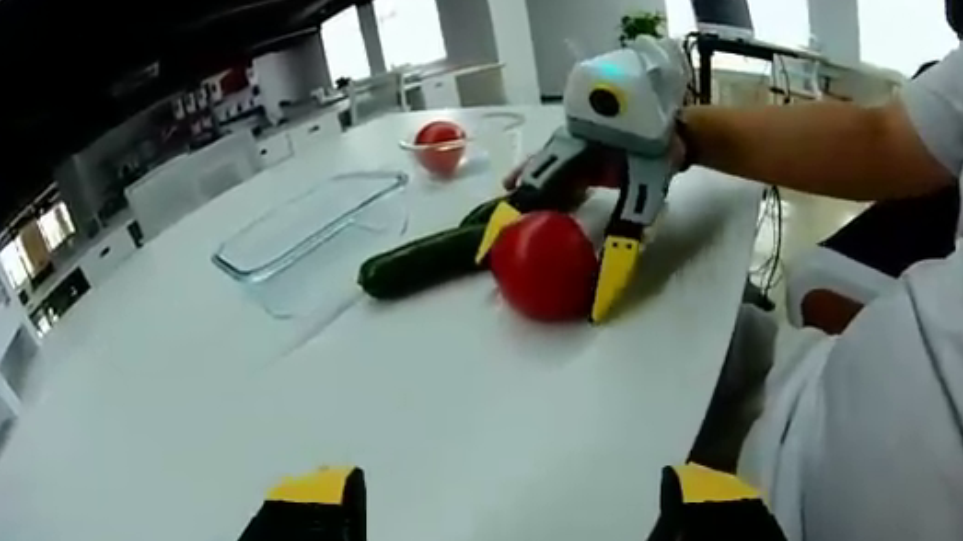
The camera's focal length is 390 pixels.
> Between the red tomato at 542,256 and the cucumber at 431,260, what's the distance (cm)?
10.6 cm or so.
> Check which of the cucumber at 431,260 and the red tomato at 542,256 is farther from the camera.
The more distant is the cucumber.
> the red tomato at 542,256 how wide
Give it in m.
roughly 0.065 m
